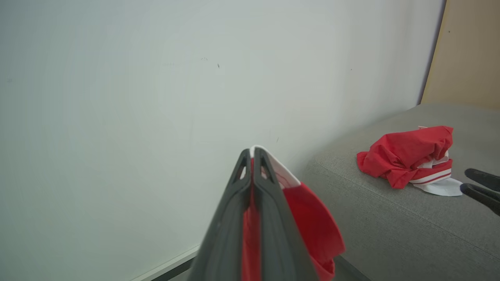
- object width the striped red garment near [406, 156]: 10.9 cm.
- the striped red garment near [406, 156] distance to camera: 39.1 cm.
